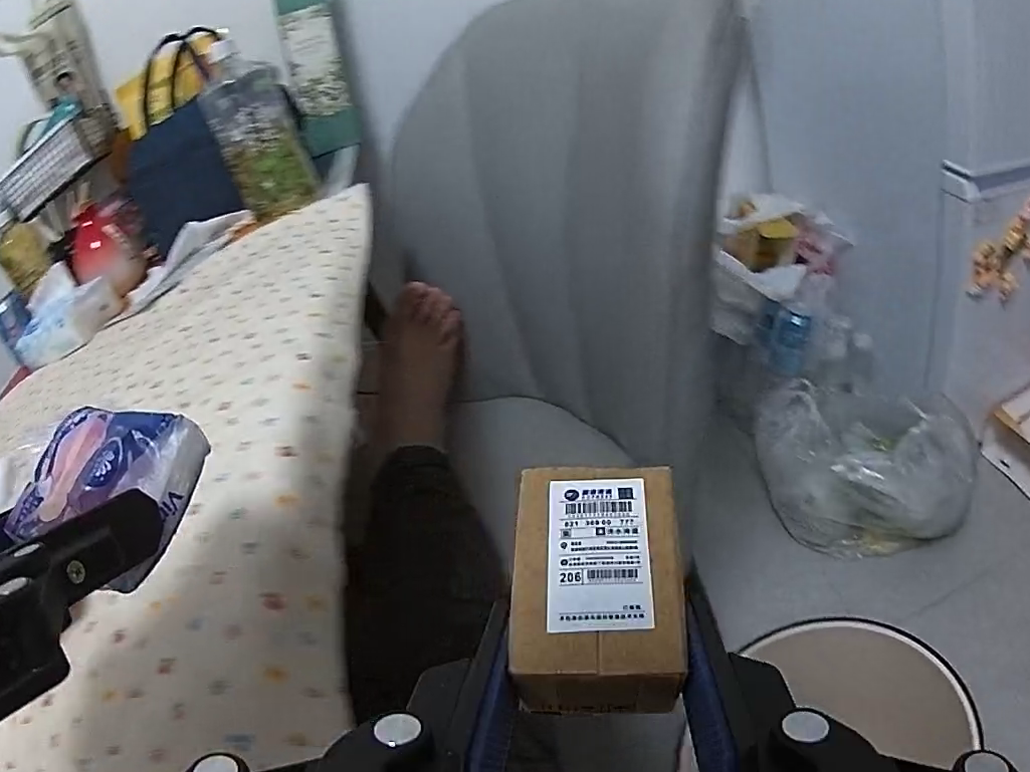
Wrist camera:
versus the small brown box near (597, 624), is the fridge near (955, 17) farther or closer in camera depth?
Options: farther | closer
farther
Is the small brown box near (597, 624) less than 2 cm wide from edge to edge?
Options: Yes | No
No
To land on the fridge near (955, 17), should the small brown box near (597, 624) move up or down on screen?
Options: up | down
up
